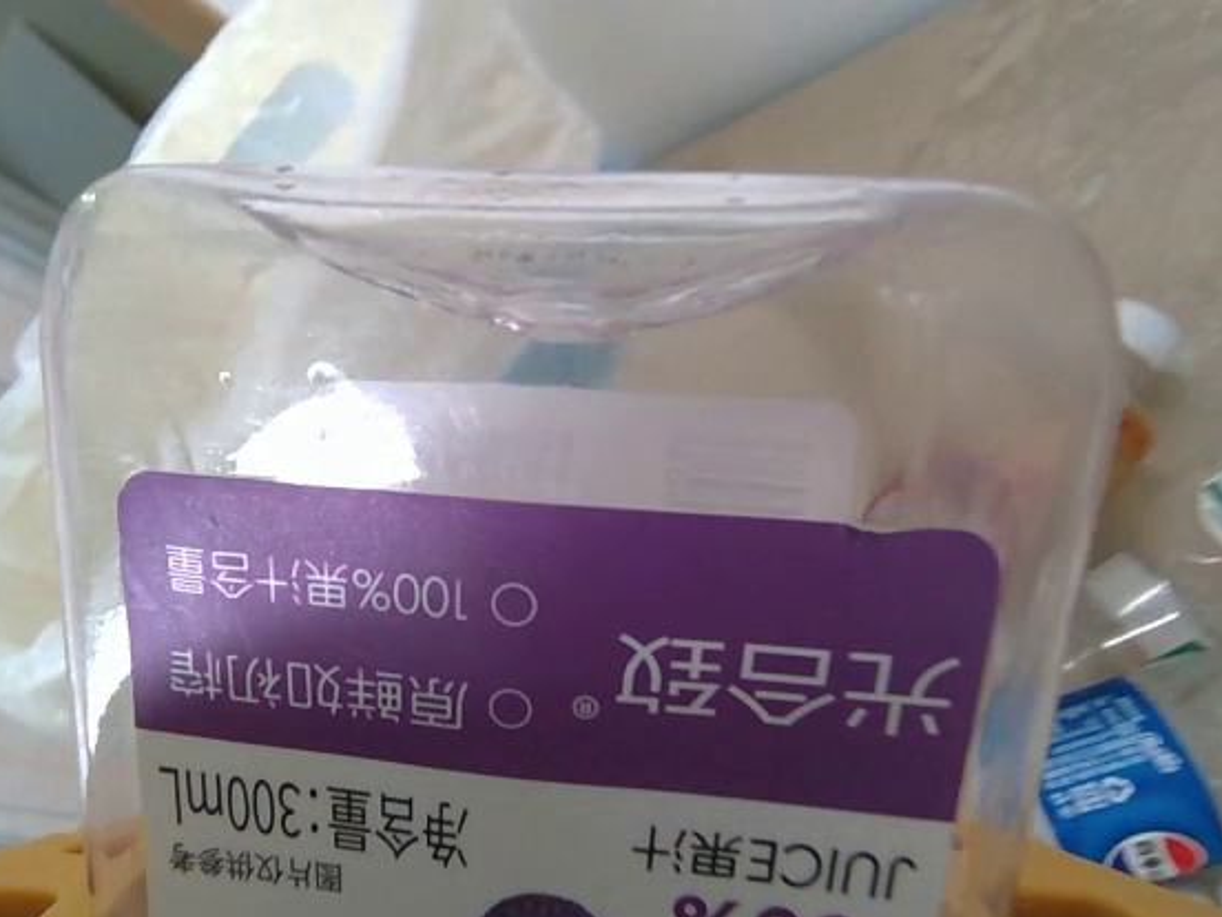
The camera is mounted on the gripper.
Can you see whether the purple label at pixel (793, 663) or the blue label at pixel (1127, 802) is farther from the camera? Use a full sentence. For the purple label at pixel (793, 663) versus the blue label at pixel (1127, 802), the deeper object is the blue label.
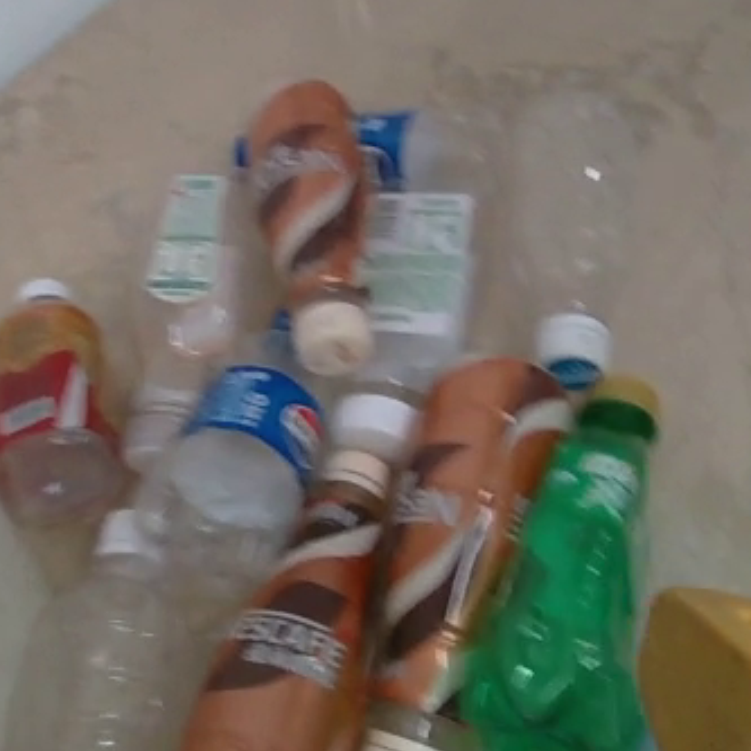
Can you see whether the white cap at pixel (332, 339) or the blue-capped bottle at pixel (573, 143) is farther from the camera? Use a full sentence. For the white cap at pixel (332, 339) versus the blue-capped bottle at pixel (573, 143), the deeper object is the blue-capped bottle.
